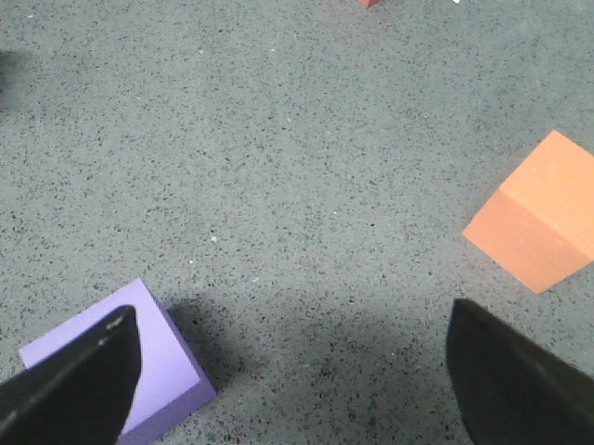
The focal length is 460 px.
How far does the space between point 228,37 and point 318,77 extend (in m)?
0.085

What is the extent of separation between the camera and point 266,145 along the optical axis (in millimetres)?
338

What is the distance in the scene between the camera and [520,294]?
0.964ft

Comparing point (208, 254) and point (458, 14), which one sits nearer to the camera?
point (208, 254)

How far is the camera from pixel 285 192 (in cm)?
32.1

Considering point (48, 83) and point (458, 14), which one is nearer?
point (48, 83)

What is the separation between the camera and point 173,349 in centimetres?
21.2

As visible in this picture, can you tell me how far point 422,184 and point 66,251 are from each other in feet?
0.802

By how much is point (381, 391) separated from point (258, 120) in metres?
0.208

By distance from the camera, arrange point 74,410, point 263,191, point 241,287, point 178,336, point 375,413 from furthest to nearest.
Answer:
1. point 263,191
2. point 241,287
3. point 375,413
4. point 178,336
5. point 74,410

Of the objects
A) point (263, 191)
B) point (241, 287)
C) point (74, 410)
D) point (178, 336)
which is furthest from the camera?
point (263, 191)

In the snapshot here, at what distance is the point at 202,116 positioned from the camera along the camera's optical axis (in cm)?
34.8

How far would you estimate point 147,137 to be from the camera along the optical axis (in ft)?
1.105

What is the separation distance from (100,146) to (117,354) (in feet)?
0.866

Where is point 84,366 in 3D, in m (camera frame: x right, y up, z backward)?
(-0.040, -0.029, -0.087)

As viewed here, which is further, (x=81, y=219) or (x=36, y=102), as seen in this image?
(x=36, y=102)

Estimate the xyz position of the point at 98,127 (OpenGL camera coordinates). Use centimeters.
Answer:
(-14.4, 6.2, -34.0)

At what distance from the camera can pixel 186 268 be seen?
0.293m

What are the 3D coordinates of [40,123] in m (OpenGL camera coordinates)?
(-0.187, 0.065, -0.339)

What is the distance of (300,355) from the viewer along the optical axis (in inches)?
10.69

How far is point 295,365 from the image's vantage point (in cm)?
26.9

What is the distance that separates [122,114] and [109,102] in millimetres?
16

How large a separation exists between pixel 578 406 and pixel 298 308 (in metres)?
0.219
